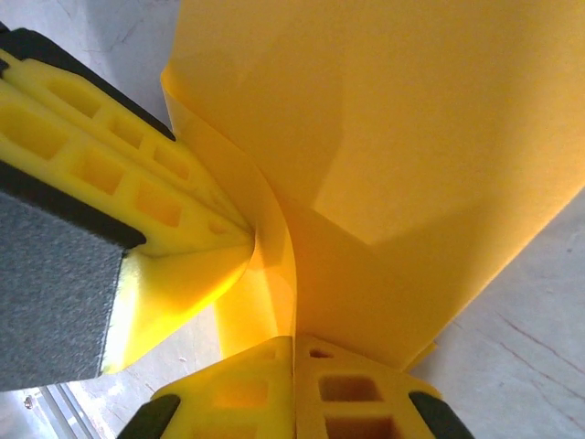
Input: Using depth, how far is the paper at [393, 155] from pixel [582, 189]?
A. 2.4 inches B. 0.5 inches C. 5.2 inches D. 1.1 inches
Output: D
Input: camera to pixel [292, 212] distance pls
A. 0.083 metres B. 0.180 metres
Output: A
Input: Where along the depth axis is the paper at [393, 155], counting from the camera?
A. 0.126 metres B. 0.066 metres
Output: B
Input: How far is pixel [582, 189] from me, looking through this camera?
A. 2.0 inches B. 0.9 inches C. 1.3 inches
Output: A
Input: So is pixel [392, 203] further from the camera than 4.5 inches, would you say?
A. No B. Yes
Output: A
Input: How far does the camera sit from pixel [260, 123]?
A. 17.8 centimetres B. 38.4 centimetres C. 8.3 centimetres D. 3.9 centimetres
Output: C
